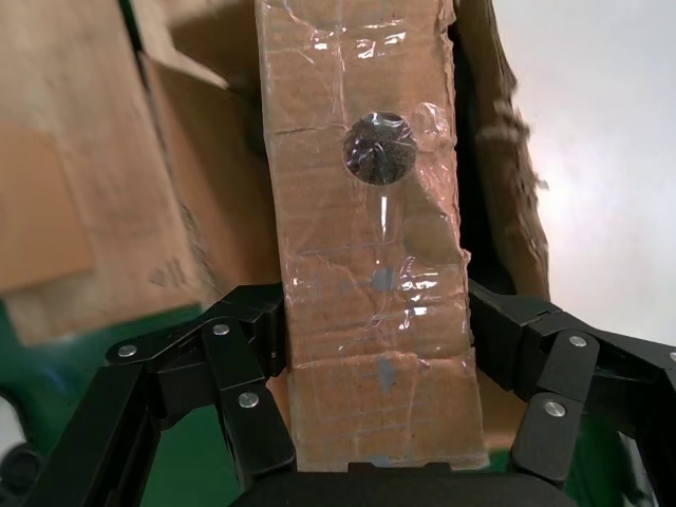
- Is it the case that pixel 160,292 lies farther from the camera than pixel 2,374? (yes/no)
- no
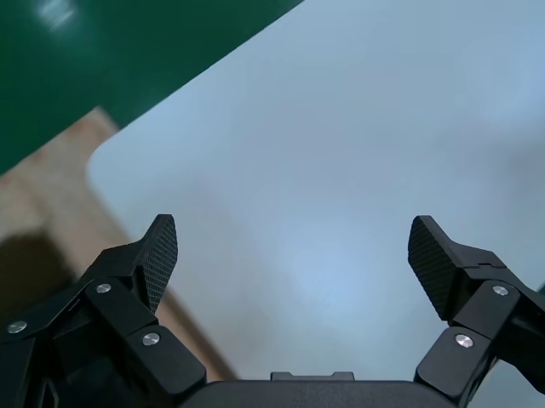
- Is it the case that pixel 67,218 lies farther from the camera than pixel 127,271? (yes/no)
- yes
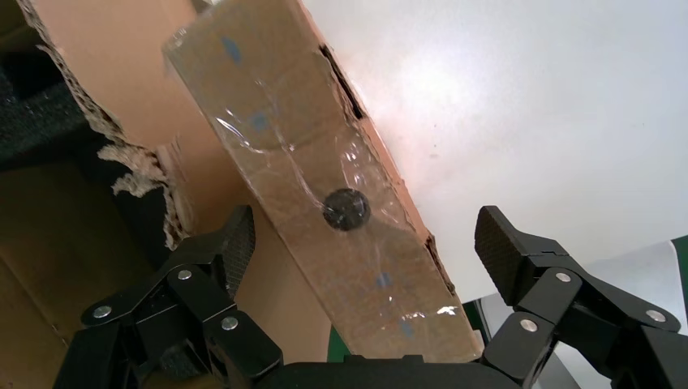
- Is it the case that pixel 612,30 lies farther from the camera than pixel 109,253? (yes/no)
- no
